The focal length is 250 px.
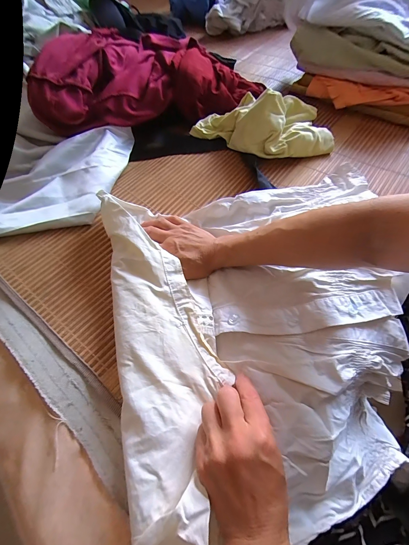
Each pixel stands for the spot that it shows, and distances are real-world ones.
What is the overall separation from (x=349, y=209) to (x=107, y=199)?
0.304 m

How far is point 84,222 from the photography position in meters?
0.404

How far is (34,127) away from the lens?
462mm

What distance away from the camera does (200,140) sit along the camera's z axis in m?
0.514

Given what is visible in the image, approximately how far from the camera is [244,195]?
40.9cm

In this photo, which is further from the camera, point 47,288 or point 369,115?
point 369,115

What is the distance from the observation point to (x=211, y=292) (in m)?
0.347

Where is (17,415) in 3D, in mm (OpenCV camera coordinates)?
(-214, 163, 283)

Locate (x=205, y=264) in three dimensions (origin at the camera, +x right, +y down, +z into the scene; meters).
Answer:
(0.001, -0.012, 0.352)

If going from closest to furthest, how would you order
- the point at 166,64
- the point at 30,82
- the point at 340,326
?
the point at 340,326
the point at 30,82
the point at 166,64

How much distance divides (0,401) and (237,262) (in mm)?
334

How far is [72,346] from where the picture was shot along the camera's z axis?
1.018 feet

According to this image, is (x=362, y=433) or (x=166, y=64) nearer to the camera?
(x=362, y=433)

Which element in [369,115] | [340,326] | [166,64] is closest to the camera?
[340,326]

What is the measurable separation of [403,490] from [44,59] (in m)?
0.815

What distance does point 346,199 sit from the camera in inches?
14.76

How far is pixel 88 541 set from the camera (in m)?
0.228

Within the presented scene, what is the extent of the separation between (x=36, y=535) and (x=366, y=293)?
44.0 cm

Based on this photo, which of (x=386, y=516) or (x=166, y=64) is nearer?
(x=386, y=516)

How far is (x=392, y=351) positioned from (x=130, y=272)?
349mm

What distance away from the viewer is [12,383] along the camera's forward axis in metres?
0.297

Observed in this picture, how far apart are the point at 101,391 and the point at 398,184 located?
1.791 ft

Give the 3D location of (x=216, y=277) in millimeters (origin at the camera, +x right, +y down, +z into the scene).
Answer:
(18, 8, 358)
